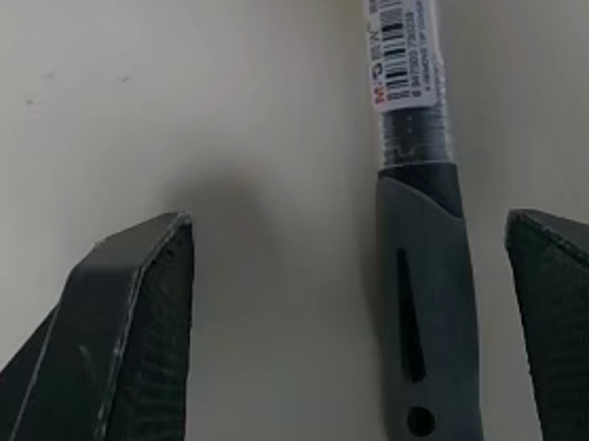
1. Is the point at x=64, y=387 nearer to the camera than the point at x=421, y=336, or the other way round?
point at x=64, y=387
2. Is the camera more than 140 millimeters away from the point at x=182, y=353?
No
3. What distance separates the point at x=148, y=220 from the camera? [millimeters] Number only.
105
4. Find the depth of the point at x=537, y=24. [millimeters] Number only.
118
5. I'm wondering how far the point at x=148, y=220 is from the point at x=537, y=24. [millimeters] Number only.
61
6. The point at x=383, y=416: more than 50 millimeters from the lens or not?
Yes
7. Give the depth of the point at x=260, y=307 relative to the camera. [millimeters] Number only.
106
